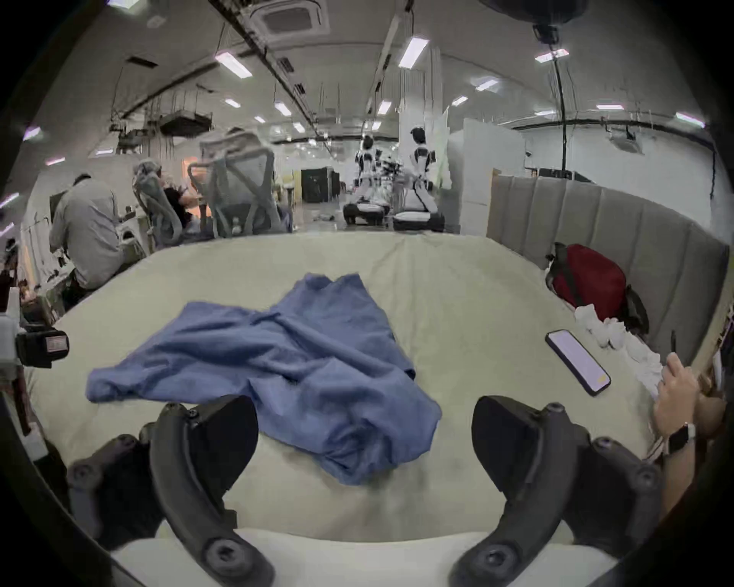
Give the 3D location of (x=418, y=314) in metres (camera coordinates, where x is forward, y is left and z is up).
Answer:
(0.401, -0.098, -0.039)

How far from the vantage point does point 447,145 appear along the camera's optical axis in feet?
9.411

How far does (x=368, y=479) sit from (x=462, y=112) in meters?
8.263

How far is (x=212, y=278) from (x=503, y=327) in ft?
2.461

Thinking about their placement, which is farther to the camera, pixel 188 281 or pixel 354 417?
pixel 188 281

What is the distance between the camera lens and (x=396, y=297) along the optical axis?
0.458 meters

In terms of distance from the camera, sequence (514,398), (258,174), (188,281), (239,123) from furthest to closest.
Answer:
(239,123) > (258,174) > (188,281) > (514,398)

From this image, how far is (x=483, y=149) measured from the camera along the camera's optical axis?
2.258m

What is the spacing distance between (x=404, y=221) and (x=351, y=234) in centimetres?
200.2

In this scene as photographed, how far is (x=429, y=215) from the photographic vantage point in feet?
8.902

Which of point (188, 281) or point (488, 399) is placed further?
point (188, 281)

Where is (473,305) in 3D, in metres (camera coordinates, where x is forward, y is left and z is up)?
(0.430, -0.229, -0.025)

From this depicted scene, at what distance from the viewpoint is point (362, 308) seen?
1.294ft

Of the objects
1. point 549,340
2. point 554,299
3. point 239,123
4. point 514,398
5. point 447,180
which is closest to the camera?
point 514,398

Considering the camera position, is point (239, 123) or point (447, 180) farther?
point (239, 123)

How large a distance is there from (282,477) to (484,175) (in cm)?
337.7

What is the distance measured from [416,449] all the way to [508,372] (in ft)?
0.667

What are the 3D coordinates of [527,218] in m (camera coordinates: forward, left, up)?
(0.693, -0.652, 0.305)

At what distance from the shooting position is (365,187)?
3440 millimetres

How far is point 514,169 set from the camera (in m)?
2.301

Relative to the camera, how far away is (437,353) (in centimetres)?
30.9

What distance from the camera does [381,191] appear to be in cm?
369.0

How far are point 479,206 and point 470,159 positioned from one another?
681 millimetres
